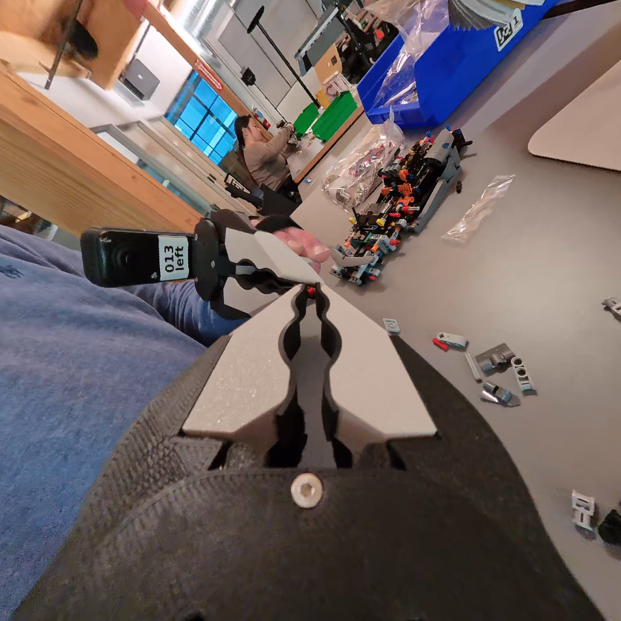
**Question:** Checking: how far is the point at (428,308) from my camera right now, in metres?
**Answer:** 0.271 m

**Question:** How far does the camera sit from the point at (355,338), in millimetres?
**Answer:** 94 mm

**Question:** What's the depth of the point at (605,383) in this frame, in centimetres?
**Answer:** 15.7 cm

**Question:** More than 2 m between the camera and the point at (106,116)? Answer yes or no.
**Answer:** yes

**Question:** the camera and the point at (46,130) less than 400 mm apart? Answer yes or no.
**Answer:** no

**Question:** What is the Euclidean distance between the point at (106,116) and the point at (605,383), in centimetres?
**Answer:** 506.0 cm

